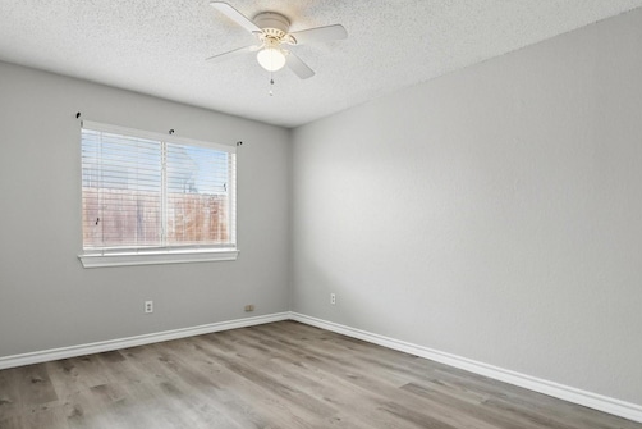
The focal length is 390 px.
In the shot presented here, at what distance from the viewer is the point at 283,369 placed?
3.25 meters

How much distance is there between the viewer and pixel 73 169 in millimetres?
3694

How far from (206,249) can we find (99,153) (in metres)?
1.45

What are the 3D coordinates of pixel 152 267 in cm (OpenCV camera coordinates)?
(-174, 55, 413)

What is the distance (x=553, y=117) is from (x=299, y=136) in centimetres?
311

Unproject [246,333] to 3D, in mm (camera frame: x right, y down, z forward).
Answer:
(-845, 1356, 4434)

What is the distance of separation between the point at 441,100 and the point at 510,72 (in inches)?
24.5

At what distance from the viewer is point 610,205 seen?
2.50 metres

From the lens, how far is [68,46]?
3118mm

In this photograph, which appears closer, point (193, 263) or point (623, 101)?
point (623, 101)

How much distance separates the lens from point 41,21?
2.77 m

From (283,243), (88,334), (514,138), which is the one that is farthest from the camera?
(283,243)

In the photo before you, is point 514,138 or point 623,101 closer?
point 623,101

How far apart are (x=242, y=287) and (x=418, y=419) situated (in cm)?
292

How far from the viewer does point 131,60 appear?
3345 mm

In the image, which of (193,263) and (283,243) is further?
(283,243)

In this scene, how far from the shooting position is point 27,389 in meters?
2.82

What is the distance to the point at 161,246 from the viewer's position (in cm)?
423

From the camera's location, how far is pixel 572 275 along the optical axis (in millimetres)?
2649

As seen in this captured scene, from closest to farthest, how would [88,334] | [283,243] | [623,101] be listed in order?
[623,101], [88,334], [283,243]

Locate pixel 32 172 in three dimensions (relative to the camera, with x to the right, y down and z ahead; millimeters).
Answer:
(-2476, -354, 3500)

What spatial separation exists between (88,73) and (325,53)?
2.13m

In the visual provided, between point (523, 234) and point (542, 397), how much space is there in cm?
116
